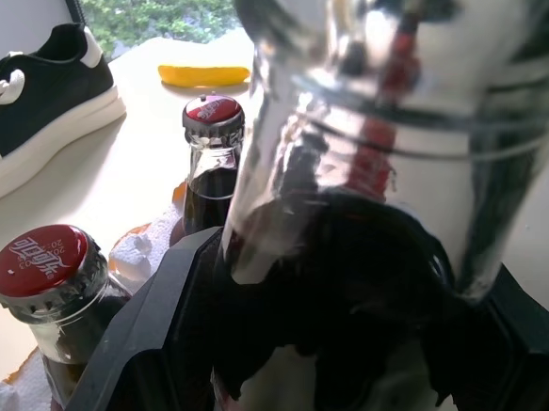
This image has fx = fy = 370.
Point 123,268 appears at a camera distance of 200 mm.
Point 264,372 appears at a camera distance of 70 mm.
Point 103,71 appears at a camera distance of 450 mm.
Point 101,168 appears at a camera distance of 415 mm.
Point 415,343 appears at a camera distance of 66 mm.
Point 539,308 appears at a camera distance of 64 mm.
